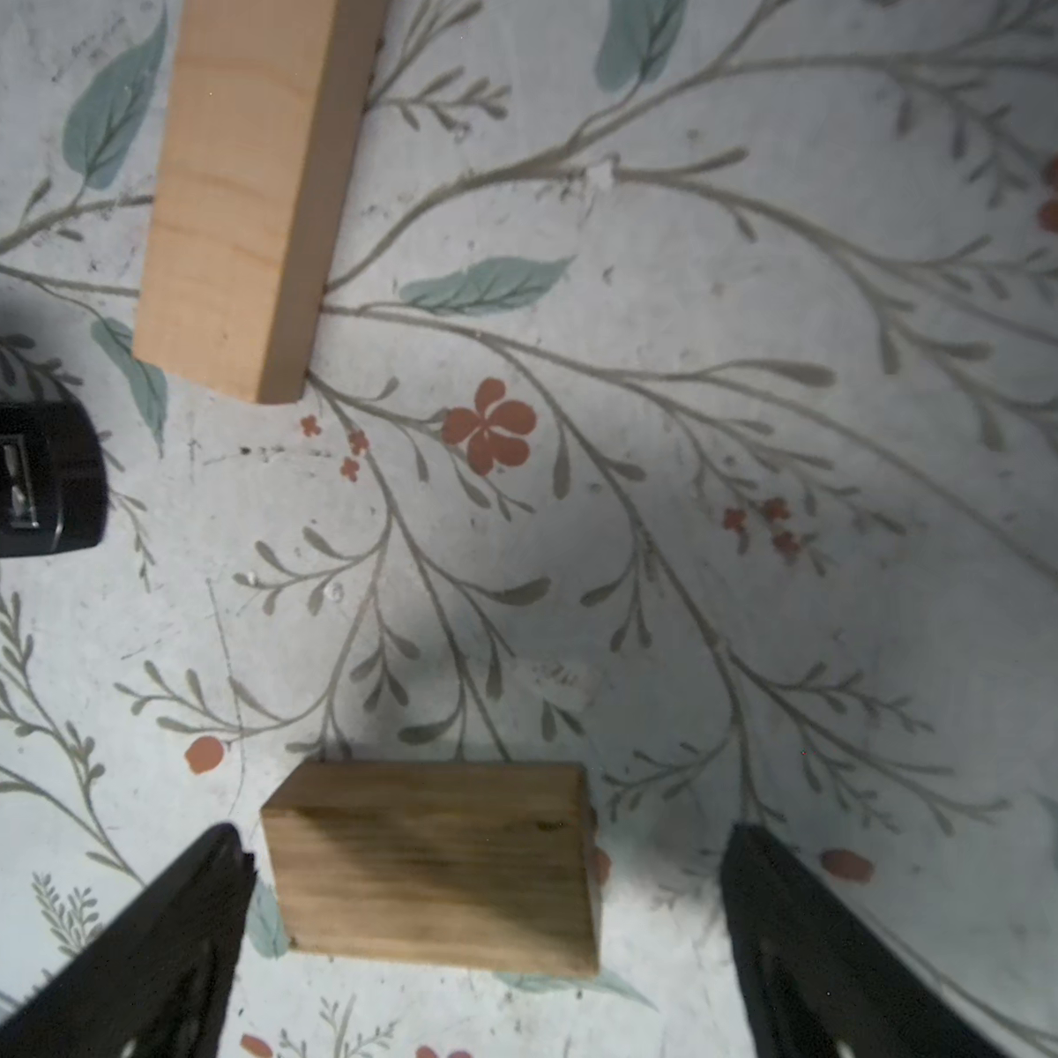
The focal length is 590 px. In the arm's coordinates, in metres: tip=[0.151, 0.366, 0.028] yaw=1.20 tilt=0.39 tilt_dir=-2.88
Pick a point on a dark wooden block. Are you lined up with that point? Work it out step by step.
Dark wooden block: at (435, 865)
Going straight down, the gripper lands at: (501, 838)
Offset right in the image ≈ -0.011 m
Offset up in the image ≈ -0.007 m
Image right, in the arm's axes = (cos(yaw), sin(yaw)) = (cos(1.20), sin(1.20)) = (0.362, 0.932)
Image up, in the arm's axes = (-sin(yaw), cos(yaw)) = (-0.932, 0.362)
Move = offset right × image right + offset up × image up = -0.011 × (0.362, 0.932) + (-0.007) × (-0.932, 0.362) = (0.003, -0.013) m
Goal = tip + move = (0.151, 0.366) + (0.003, -0.013) = (0.154, 0.353) m
Length of the move = √(0.003² + (-0.013)²) = 0.013 m
Lined up (within 0.02 m)? 0.013 < 0.02, so yes
